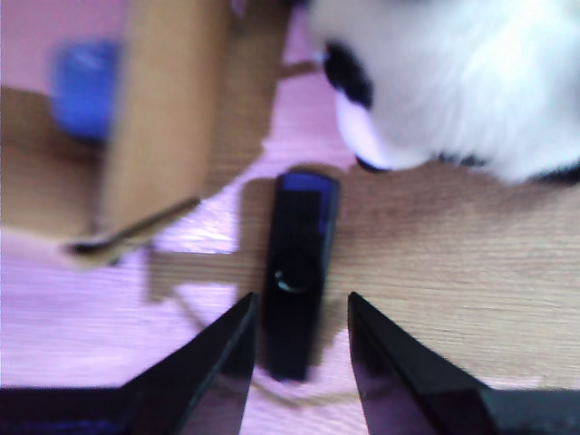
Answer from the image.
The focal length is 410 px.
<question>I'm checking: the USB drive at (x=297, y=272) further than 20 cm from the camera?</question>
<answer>no</answer>
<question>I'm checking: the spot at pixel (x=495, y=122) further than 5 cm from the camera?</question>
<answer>yes</answer>
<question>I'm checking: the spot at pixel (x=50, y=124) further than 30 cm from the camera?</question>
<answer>no</answer>
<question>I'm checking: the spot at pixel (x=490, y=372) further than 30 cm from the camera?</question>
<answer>no</answer>
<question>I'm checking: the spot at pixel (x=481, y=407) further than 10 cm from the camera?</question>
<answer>no</answer>
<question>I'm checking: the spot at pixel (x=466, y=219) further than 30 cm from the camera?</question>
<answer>no</answer>
